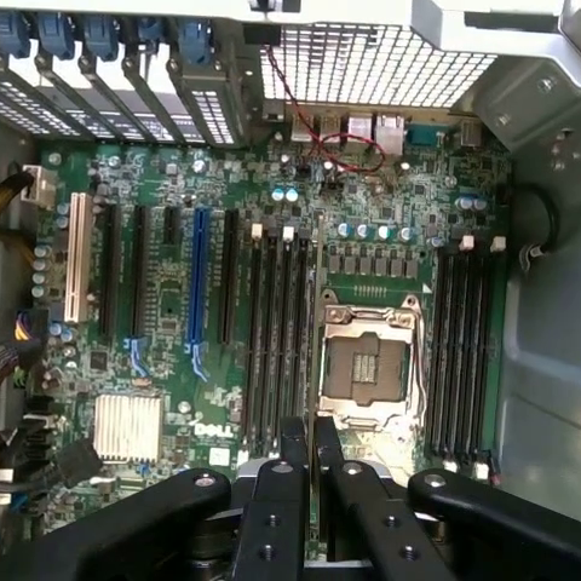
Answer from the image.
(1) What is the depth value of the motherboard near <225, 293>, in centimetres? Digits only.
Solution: 31.8
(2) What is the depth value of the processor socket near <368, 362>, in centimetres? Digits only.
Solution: 32.1
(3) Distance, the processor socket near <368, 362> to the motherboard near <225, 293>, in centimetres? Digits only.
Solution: 10.6
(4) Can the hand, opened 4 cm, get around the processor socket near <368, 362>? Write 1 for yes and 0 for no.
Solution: 0
